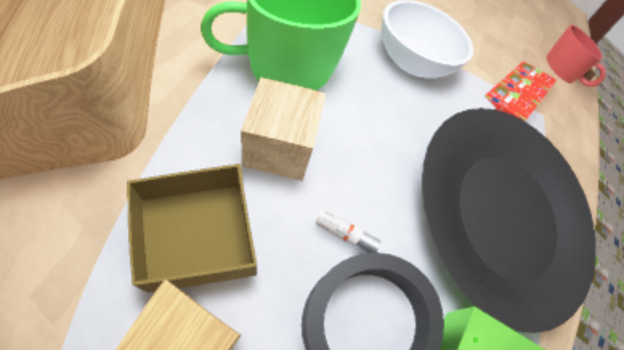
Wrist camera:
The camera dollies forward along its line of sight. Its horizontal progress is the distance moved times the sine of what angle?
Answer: 29 degrees
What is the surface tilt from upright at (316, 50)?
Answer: 2 degrees
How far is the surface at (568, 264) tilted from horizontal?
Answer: 23 degrees
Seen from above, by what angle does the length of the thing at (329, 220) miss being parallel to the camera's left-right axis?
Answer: 29 degrees
